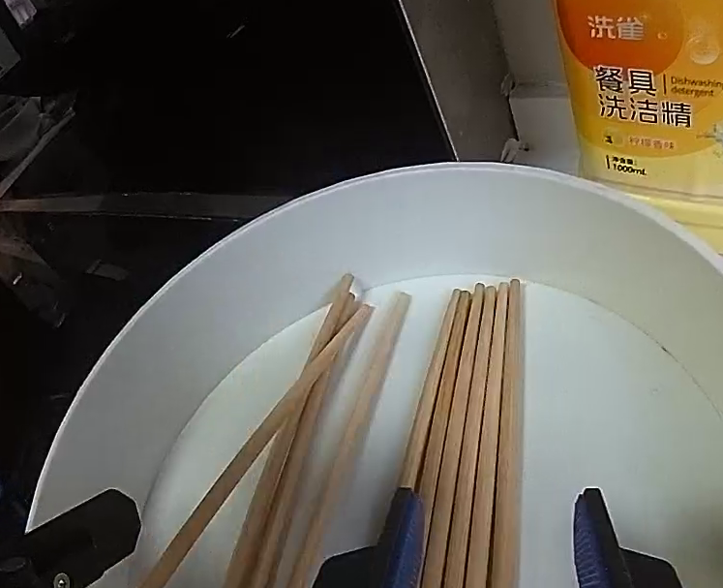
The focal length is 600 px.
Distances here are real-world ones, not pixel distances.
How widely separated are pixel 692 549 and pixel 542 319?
4.44 inches

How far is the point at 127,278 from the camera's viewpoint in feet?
1.52

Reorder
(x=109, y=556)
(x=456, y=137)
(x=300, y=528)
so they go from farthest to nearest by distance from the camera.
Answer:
(x=456, y=137)
(x=300, y=528)
(x=109, y=556)

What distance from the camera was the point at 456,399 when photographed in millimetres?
226

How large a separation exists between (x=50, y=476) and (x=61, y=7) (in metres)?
0.33

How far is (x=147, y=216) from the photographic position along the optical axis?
20.29 inches

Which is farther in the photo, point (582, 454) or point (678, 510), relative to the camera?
point (582, 454)

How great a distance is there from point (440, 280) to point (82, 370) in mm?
217

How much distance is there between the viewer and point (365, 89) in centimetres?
29.3

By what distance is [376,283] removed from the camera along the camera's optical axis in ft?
0.94

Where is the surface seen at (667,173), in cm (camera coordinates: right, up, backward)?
(12.5, 5.4, -22.3)

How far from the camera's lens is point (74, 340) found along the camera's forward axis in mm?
346

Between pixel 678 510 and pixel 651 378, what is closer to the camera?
pixel 678 510

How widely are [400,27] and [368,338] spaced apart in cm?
14.2

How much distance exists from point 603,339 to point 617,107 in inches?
3.72

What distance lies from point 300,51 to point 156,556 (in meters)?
0.25

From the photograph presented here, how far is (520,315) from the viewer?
0.24 metres

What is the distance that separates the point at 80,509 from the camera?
0.451ft

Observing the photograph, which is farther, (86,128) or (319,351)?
(86,128)

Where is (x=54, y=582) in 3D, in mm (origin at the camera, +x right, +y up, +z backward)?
(-76, -62, -115)

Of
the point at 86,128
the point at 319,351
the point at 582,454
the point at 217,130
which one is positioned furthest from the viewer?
the point at 86,128

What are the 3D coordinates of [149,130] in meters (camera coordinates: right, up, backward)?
(-0.168, 0.128, -0.433)

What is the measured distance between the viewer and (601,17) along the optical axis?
188mm
